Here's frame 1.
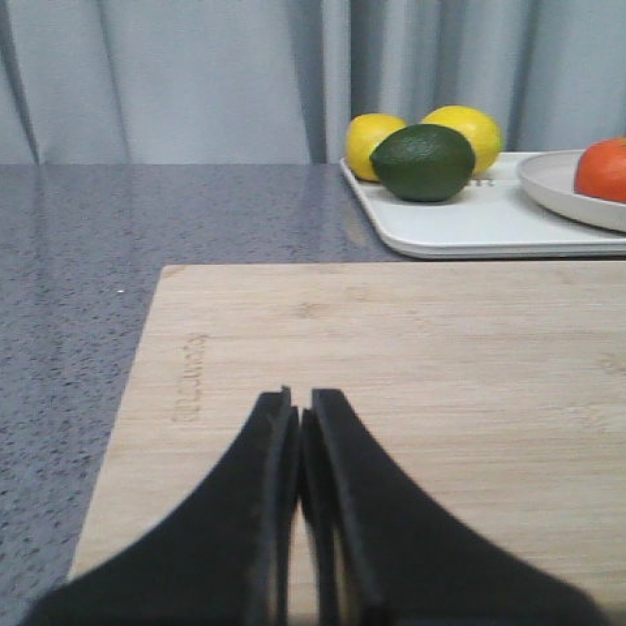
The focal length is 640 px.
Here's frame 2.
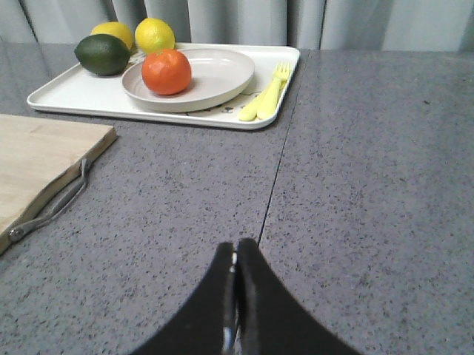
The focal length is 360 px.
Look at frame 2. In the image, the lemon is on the left.
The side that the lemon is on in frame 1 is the right.
